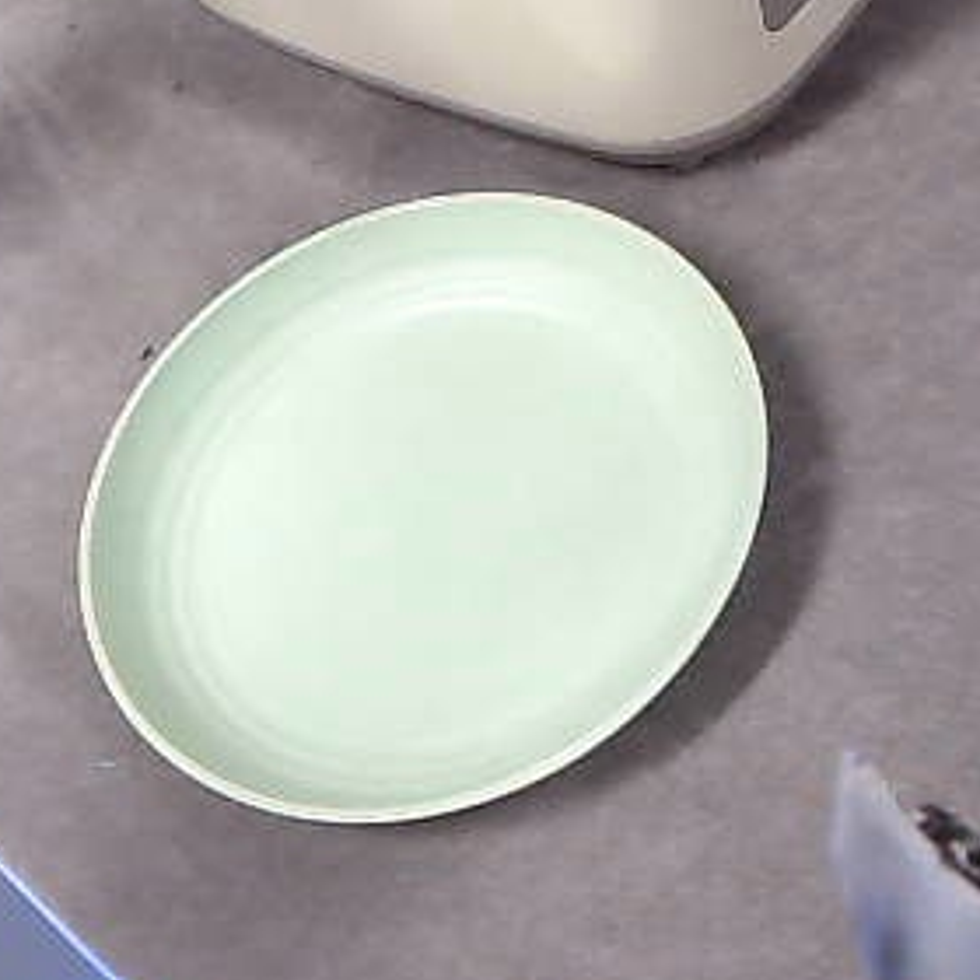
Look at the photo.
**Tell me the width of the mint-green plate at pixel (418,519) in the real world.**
~19.6 centimetres

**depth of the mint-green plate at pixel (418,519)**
~45.2 centimetres

